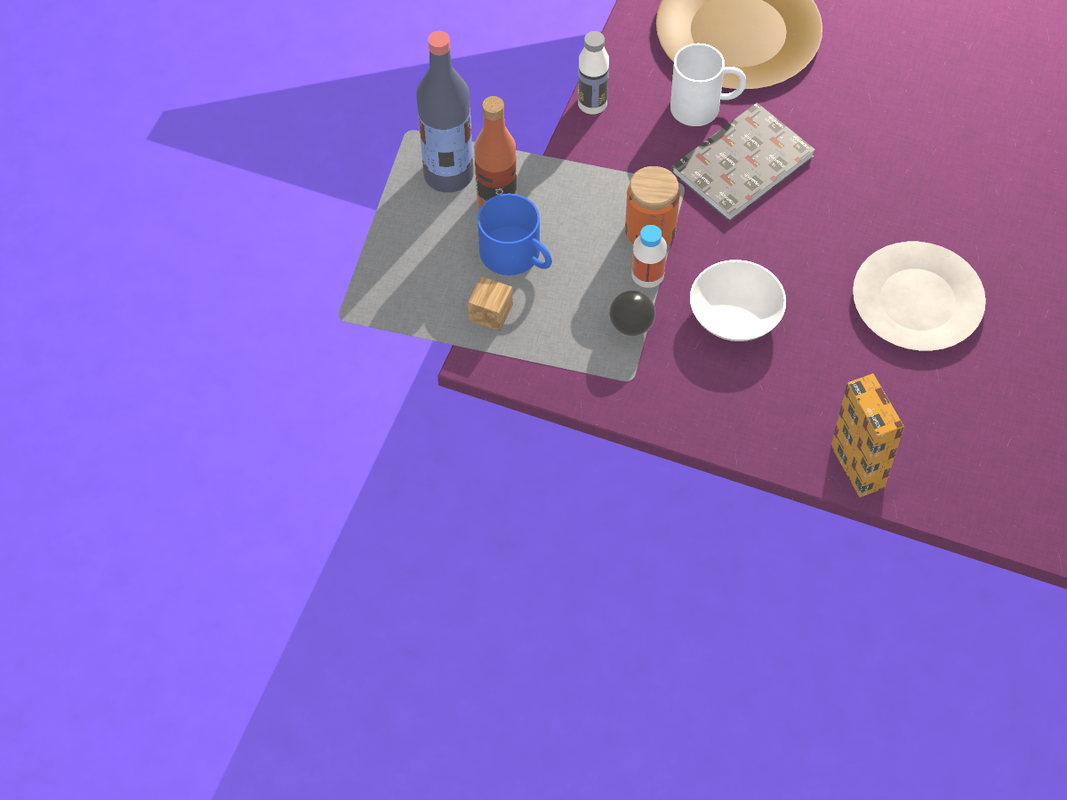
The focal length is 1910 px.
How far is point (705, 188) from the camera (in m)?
2.868
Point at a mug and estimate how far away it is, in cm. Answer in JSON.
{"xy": [700, 84], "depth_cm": 286.7}
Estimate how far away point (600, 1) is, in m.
4.252
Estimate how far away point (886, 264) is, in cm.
280.3
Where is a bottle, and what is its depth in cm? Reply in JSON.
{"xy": [649, 257], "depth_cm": 273.3}
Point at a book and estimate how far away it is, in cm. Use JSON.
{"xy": [742, 161], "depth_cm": 289.3}
